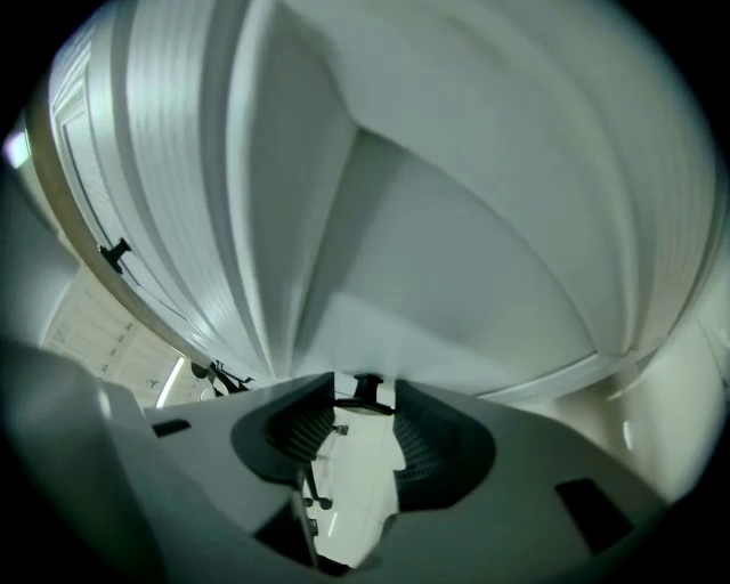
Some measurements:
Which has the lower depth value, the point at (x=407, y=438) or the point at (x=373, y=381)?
the point at (x=407, y=438)
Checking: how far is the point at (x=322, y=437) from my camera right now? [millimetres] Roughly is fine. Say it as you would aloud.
seventy-eight millimetres
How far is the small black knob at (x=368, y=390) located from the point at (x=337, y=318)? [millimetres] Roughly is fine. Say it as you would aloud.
seventy-three millimetres
